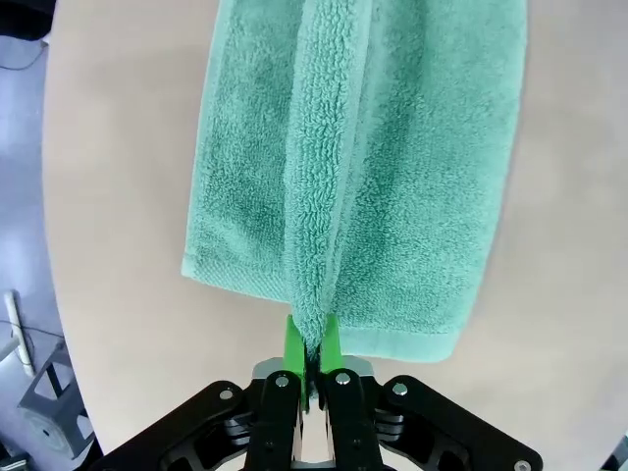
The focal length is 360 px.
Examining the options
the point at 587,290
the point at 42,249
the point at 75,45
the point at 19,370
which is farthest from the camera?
the point at 19,370

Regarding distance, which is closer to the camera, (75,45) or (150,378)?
(75,45)

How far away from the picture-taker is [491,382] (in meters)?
0.228

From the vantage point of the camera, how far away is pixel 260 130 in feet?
0.580

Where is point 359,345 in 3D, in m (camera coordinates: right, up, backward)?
(0.028, -0.060, -0.200)

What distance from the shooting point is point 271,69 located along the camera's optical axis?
0.167m

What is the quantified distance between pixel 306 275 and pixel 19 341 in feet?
6.212

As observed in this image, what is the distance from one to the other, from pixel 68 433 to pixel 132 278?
132.5cm

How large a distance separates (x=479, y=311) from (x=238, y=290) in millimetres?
151

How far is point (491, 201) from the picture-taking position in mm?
178

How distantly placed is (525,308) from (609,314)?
0.315 ft

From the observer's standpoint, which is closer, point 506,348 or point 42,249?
point 506,348

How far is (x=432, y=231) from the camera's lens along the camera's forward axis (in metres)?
0.181

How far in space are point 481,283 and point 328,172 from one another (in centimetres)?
12.5

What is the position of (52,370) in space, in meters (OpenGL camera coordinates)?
(-1.160, -0.573, -1.218)

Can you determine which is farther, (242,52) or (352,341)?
(352,341)

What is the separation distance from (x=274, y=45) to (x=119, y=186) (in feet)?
0.394

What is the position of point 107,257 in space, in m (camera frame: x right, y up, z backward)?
(-0.132, -0.010, -0.204)

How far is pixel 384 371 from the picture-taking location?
213 mm

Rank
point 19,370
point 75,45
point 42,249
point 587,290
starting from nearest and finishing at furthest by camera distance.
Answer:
point 75,45
point 587,290
point 42,249
point 19,370

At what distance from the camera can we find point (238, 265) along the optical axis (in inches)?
7.86

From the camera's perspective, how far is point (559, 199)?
18.4cm

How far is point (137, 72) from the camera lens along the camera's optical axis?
0.553 feet
